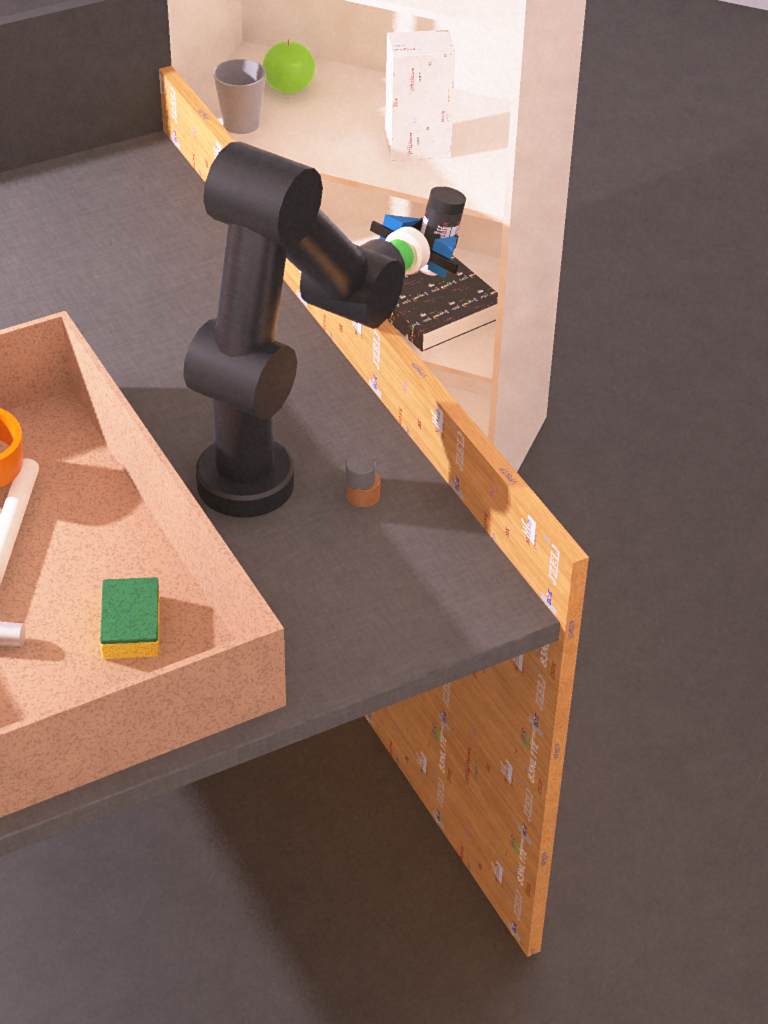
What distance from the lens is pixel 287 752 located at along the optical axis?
286.7cm

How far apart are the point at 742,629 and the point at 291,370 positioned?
1.125 meters

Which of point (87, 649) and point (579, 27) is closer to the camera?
point (87, 649)

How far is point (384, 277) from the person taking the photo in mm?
2365

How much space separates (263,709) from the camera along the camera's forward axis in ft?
6.815

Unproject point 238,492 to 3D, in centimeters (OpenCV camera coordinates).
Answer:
(-17.0, -2.3, 228.3)

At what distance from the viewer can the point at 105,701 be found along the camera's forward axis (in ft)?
6.382

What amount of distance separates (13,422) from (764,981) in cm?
122.4

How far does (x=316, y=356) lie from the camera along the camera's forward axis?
8.284ft

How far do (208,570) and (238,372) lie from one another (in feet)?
0.727

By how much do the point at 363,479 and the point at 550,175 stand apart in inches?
34.23

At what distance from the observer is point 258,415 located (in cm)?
219.3

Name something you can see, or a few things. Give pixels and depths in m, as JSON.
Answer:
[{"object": "cylinder", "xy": [360, 471], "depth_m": 2.284}]

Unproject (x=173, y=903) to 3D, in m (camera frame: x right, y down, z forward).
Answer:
(-0.287, 0.534, 2.671)

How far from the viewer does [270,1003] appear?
2559 millimetres

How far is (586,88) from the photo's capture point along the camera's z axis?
13.861 ft

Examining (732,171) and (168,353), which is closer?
(168,353)

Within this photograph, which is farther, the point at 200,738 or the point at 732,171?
the point at 732,171
